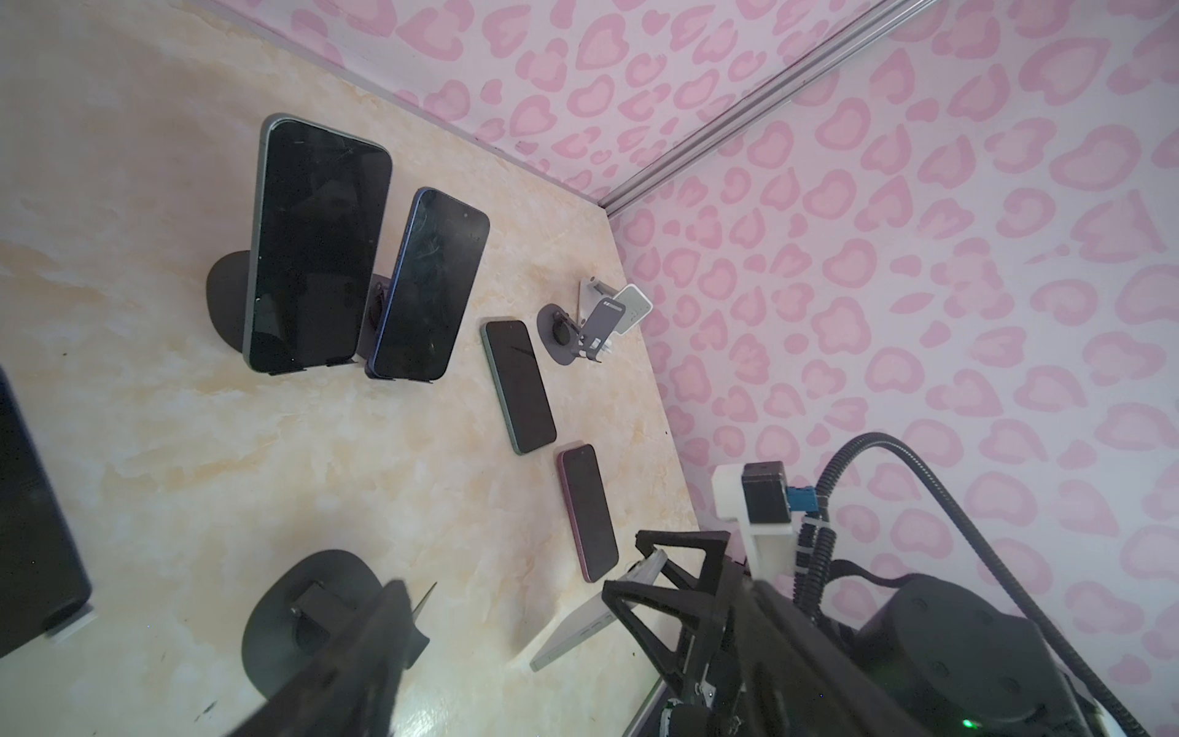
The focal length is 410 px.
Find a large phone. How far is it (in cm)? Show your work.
Pixel: (505, 333)
Opposite edges: (501, 320), (537, 447)
Size in pixels = √((537 − 501)² + (447 − 320)²) = 132 px
Actual size ≈ 14.5 cm
Distance from the camera = focal length × actual size / size in pixels = 410 × 14.5 / 132 = 45.0 cm
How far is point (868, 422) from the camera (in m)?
0.66
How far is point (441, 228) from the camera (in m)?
0.33
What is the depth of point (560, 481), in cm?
50.0
